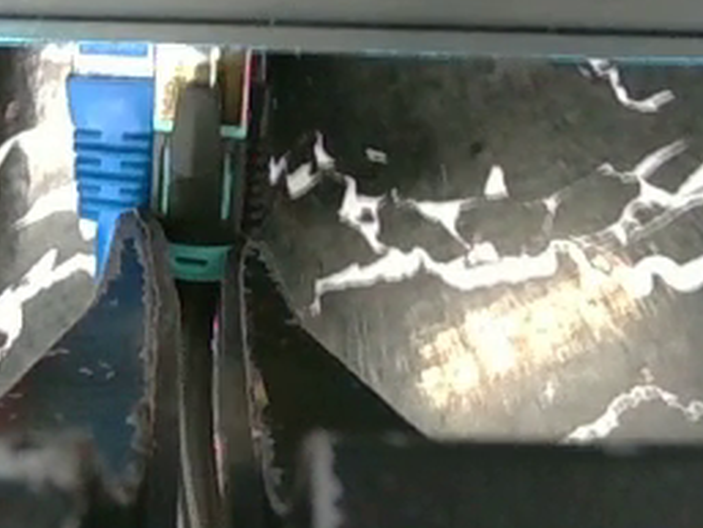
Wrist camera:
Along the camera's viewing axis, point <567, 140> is 16.3cm out.
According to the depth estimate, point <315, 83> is 16.0cm from the camera.
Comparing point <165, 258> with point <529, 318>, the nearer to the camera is point <165, 258>.
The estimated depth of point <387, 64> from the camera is 15.8cm.
